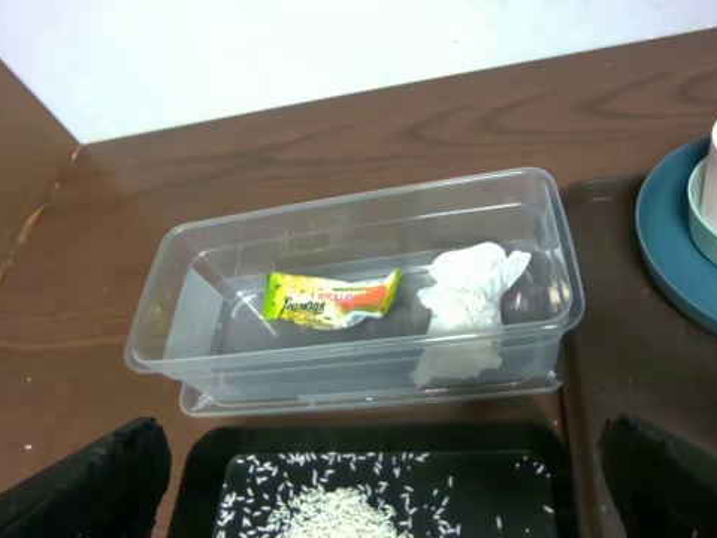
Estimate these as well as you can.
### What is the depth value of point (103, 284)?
56.6 centimetres

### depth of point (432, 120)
56.5 centimetres

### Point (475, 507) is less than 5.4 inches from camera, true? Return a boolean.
False

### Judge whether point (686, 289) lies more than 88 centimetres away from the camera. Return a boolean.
False

